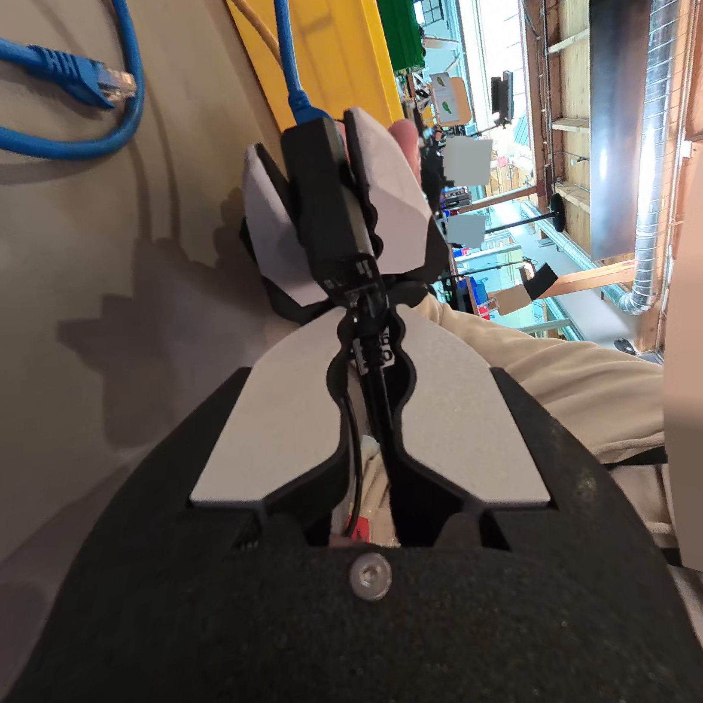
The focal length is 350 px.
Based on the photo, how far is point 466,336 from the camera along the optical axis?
1.515 feet

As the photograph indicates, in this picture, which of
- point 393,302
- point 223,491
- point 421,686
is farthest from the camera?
point 393,302

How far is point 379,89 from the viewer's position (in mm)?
270

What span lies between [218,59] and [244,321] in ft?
0.64

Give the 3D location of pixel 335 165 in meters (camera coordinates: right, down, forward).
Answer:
(-0.005, -0.060, 0.108)

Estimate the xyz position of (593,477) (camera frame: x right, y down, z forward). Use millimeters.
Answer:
(47, 24, 64)

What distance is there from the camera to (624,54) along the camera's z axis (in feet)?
9.48

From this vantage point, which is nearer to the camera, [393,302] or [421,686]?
[421,686]

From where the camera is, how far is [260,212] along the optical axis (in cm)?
11.4

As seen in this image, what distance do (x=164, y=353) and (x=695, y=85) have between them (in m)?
4.86

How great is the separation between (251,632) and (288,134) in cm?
12.6

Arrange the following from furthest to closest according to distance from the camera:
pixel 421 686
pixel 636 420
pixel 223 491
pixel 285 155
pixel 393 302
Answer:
pixel 636 420 → pixel 393 302 → pixel 285 155 → pixel 223 491 → pixel 421 686

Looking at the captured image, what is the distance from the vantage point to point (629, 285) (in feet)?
13.57

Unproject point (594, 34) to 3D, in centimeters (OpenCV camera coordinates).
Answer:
(224.8, -293.7, 288.0)

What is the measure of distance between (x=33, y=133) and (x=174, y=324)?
8.2 cm

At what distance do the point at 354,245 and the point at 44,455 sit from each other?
116 mm

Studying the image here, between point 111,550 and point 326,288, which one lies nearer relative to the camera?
point 111,550

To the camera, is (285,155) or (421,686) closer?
(421,686)

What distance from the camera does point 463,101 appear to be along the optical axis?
7.076ft

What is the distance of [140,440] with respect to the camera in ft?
0.48

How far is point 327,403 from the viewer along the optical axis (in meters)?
0.08

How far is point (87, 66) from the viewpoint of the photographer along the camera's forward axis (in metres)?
0.13

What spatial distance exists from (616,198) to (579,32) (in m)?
2.46
